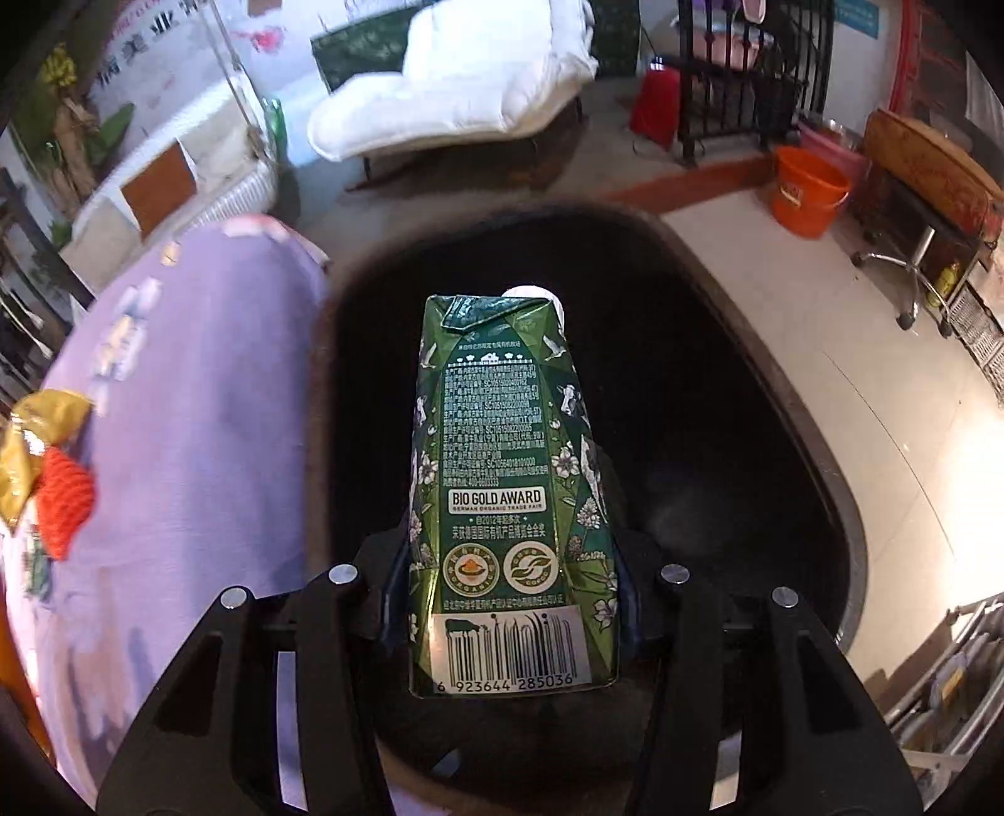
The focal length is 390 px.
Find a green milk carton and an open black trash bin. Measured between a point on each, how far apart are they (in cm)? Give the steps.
Green milk carton: pixel (508, 490), depth ≈ 9.3 cm
Open black trash bin: pixel (809, 452), depth ≈ 12.1 cm
Offset in the image plane ≈ 12.2 cm
Depth offset = 12.1 - 9.3 = 2.8 cm
Distance = √(offset in the image plane² + depth offset²) = √(12.2² + 2.8²) = 12.5 cm
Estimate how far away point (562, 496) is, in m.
0.10
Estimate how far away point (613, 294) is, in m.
0.25
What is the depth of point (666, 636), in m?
0.07
